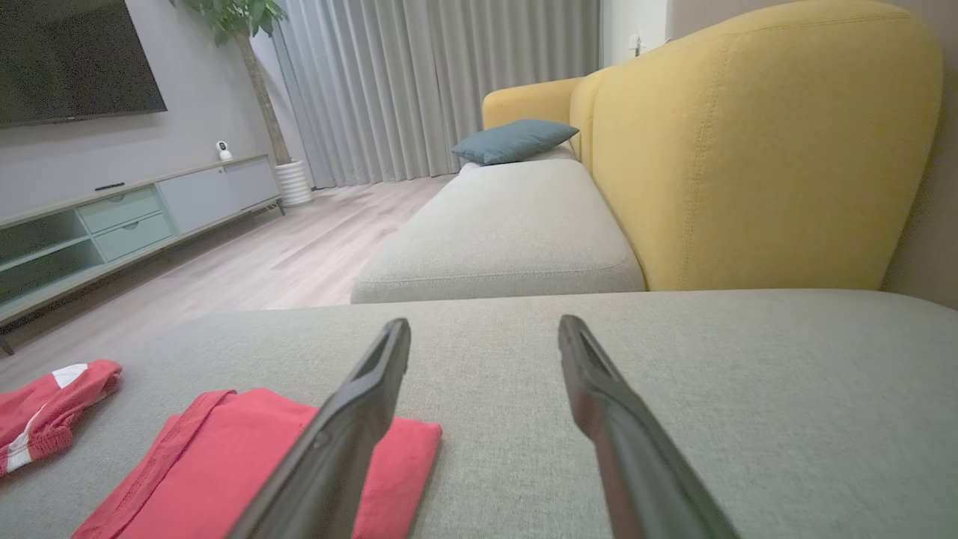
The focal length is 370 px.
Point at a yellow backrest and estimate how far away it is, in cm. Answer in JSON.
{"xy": [763, 122], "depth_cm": 43.4}
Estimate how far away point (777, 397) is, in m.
0.274
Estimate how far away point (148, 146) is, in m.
2.263
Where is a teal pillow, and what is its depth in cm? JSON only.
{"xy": [520, 139], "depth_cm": 164.7}
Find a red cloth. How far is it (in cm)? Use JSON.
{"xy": [184, 495], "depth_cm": 22.6}
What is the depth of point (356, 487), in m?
0.071
